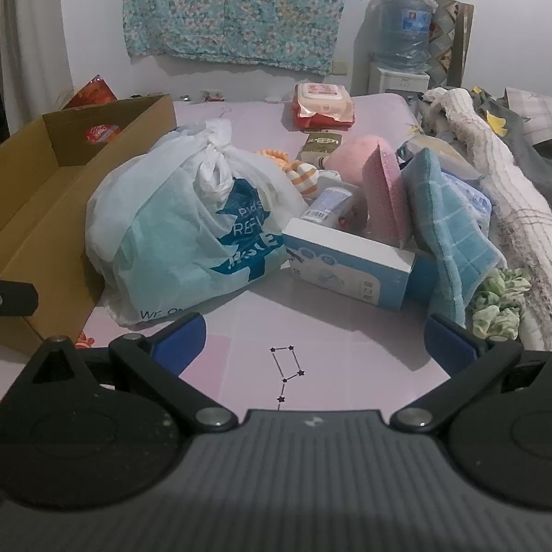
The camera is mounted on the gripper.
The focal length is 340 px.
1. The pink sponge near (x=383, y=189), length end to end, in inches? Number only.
3.4
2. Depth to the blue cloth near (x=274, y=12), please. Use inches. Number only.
57.3
